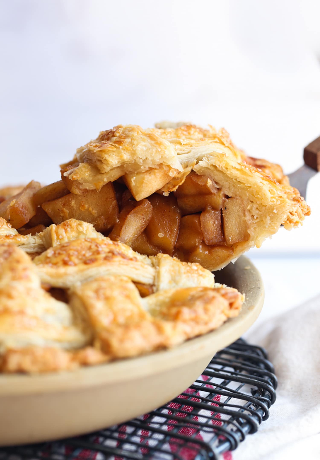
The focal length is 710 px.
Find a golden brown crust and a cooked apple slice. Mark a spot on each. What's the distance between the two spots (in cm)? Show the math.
Golden brown crust: at (203, 158), depth ≈ 32.2 cm
Cooked apple slice: at (86, 208), depth ≈ 32.9 cm
Gap across the image ≈ 5.8 cm
Depth gap = 32.9 - 32.2 = 0.7 cm
Straight-line distance = √(gap across the image² + depth gap²) = √(5.8² + 0.7²) = 5.8 cm
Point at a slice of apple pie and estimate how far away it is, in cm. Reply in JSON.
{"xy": [182, 191], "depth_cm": 33.4}
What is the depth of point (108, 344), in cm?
24.4
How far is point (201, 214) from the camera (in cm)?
33.0
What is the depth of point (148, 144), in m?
0.313
